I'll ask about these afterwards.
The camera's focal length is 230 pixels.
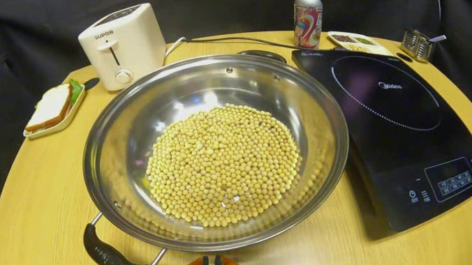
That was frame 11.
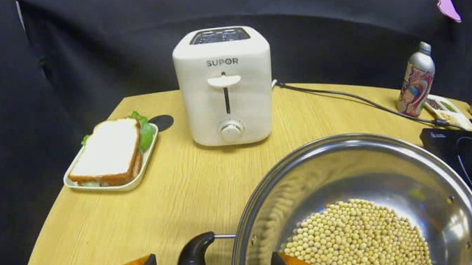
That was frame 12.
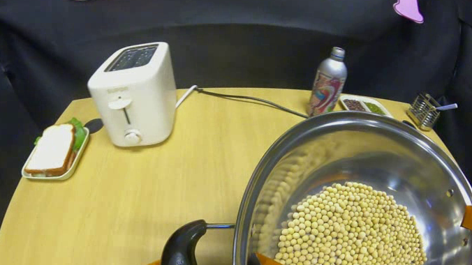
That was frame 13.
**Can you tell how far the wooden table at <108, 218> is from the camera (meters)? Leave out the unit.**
0.272

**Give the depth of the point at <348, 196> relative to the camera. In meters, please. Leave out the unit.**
0.204

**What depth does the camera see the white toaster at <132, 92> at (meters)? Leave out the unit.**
0.313

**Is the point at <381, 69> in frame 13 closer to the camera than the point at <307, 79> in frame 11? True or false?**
false

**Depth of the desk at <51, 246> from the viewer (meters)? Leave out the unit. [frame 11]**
0.171

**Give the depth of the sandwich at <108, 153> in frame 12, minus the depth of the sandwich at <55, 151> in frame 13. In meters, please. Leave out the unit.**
-0.048

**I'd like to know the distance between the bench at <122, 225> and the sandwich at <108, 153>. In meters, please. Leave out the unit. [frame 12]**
0.119

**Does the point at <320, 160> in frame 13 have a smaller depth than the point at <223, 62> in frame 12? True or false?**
true

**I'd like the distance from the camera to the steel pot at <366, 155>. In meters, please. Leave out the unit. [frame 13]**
0.206

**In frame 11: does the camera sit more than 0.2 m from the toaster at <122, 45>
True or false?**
true

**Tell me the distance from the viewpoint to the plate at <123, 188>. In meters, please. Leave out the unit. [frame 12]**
0.252

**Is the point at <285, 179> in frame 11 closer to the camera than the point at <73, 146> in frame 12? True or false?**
true

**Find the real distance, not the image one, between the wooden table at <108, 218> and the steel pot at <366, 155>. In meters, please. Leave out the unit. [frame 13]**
0.356

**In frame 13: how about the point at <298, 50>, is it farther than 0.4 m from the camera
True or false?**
true

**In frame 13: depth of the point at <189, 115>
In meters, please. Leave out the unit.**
0.487

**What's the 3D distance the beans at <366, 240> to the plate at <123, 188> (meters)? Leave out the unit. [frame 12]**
0.302

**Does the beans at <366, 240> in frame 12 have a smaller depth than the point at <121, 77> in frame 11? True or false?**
true

